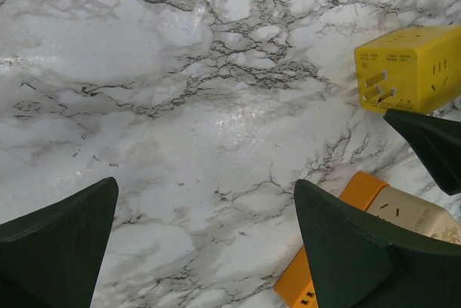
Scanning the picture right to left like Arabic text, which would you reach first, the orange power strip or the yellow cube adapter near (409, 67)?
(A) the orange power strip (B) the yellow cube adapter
B

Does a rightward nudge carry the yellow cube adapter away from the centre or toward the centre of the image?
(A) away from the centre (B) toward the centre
A

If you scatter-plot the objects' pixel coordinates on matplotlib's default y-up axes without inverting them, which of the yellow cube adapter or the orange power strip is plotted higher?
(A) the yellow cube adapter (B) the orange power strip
B

